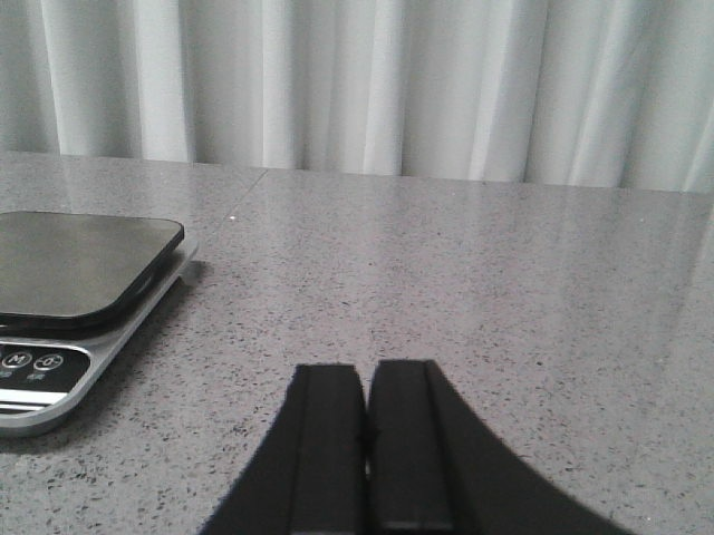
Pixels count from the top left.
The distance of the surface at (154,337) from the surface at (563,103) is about fifty-seven centimetres.
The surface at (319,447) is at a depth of eight centimetres.
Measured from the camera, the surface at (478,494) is seven centimetres away.
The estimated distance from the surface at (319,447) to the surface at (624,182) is seventy-four centimetres.
